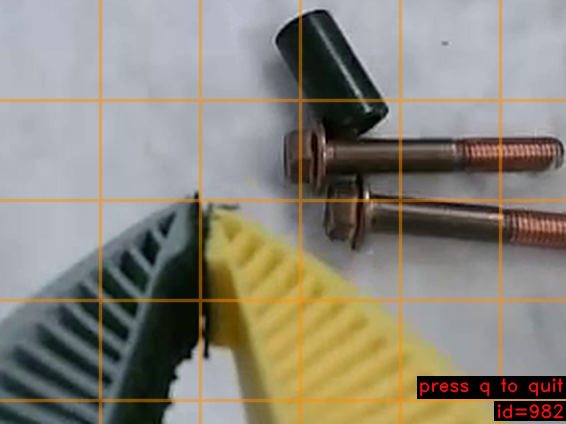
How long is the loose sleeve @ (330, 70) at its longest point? 0.036 m
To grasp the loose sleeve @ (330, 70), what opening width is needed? 0.017 m
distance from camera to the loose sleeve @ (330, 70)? 0.234 m
